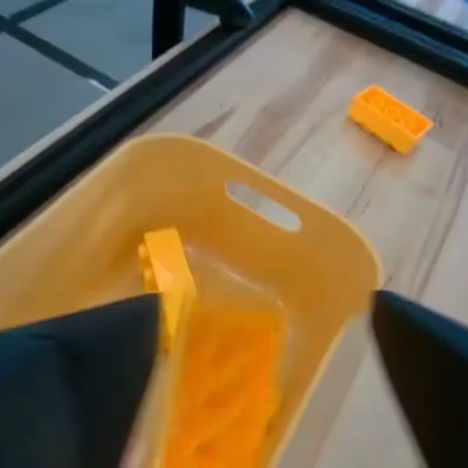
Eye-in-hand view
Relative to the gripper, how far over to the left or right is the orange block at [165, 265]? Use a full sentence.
To be in line with the orange block at [165, 265], the fingertips should slide 45 mm to the left.

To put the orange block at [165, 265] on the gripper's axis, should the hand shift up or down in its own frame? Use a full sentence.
To aim directly at the orange block at [165, 265], the end effector must shift, in its own frame, down.

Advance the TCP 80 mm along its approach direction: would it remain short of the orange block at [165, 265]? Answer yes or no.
Yes

